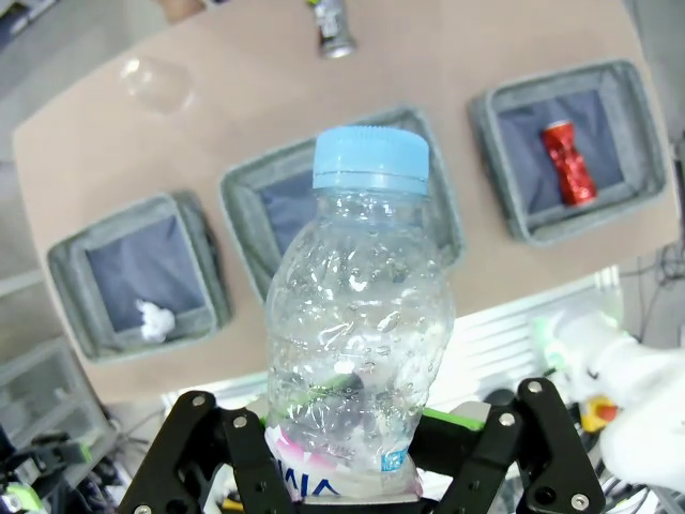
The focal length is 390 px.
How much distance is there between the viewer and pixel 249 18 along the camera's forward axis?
513 millimetres

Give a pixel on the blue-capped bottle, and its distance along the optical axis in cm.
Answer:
(365, 311), 8.5 cm

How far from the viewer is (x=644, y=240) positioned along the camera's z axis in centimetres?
54.4

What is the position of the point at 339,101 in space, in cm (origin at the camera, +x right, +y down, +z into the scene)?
(-0.3, -24.0, 53.5)

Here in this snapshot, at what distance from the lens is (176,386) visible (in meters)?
0.647

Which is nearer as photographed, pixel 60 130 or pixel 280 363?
pixel 280 363

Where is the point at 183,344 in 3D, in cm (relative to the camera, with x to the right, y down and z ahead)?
(-23.4, 11.4, 54.4)

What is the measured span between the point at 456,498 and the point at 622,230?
0.661 meters

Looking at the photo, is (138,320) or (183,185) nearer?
(183,185)

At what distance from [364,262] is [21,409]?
187.2 cm

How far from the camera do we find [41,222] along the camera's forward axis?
59.9 cm

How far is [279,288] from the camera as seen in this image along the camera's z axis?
3.89 inches

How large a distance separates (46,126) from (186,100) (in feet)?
1.047

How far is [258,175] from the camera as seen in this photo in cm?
54.9

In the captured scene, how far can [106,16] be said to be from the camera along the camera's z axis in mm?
1347

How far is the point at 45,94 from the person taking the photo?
1443mm

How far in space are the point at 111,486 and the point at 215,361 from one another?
6.456ft

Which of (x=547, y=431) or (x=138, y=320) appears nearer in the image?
(x=547, y=431)
